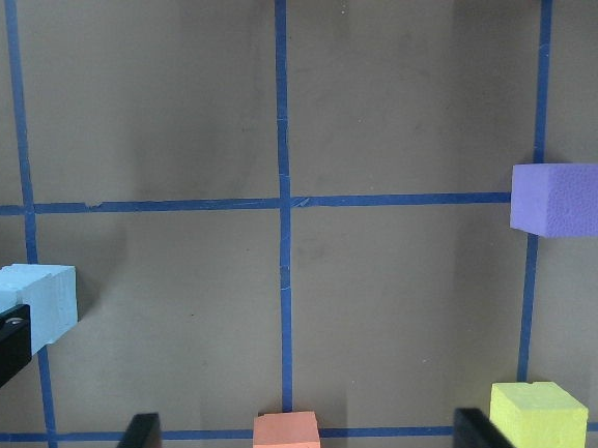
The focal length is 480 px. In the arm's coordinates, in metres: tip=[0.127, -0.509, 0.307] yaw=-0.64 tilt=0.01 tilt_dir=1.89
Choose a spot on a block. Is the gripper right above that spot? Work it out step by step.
Block: pixel (554, 196)
Where the gripper would land: (284, 274)
Offset right in the image ≈ 0.220 m
Offset up in the image ≈ 0.071 m
Image right, in the arm's axes = (cos(yaw), sin(yaw)) = (cos(-0.64), sin(-0.64)) = (0.802, -0.597)
Image up, in the arm's axes = (-sin(yaw), cos(yaw)) = (0.597, 0.802)
Move = offset right * image right + offset up * image up = 0.220 * (0.802, -0.597) + 0.071 * (0.597, 0.802) = (0.219, -0.074) m
Target = tip + move = (0.127, -0.509) + (0.219, -0.074) = (0.346, -0.583) m
Length of the move = sqrt(0.219^2 + (-0.074)^2) = 0.231 m
Lined up (within 0.02 m)? 0.231 >= 0.02, so no
